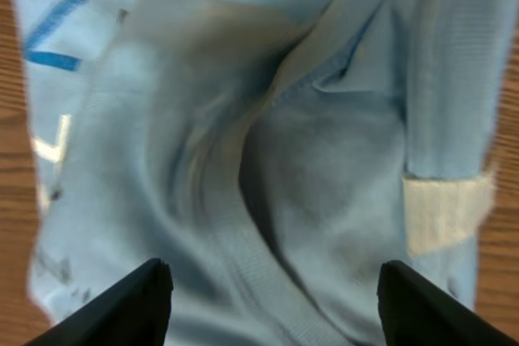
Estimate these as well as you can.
the white label at (445, 210) lateral side = right
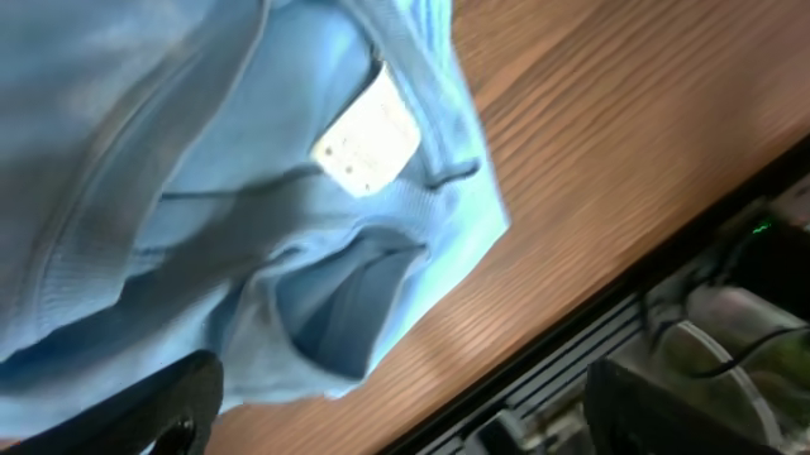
the small green light at (762, 228) lateral side = right
